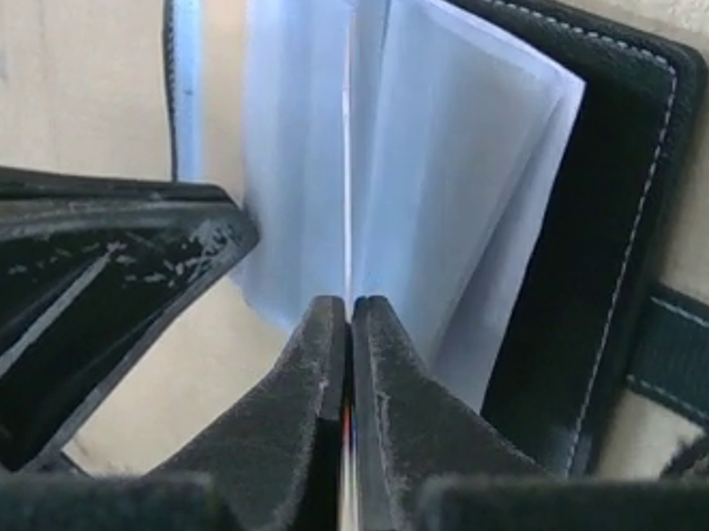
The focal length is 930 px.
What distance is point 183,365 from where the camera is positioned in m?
0.316

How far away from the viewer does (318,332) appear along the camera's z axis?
0.124 metres

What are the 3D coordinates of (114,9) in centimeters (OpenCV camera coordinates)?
(-7.6, -8.2, 29.3)

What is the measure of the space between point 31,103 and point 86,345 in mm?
188

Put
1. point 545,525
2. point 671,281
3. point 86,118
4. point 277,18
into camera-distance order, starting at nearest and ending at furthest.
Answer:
point 545,525 < point 671,281 < point 277,18 < point 86,118

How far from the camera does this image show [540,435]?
181 mm

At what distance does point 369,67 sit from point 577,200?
56 mm

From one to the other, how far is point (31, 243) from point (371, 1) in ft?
0.288

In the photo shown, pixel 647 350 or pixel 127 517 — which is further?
pixel 647 350

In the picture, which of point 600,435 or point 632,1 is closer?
point 632,1

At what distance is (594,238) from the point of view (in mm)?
159

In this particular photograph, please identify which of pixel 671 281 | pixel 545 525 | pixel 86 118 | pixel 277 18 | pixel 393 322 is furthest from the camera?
pixel 86 118

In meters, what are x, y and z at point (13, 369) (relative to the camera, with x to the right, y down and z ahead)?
(-0.075, 0.023, 0.206)

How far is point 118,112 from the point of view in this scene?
308 millimetres

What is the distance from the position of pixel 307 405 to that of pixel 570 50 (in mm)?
86

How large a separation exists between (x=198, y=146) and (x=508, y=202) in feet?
0.343

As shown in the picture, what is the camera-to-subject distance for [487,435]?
0.090 m

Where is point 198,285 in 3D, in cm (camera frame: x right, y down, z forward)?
(-3.7, 0.5, 22.2)

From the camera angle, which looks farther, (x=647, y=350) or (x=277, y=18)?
(x=277, y=18)

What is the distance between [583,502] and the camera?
0.112ft

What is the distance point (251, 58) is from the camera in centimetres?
21.9

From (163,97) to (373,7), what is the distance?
0.113 m

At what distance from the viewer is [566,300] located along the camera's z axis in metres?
0.168
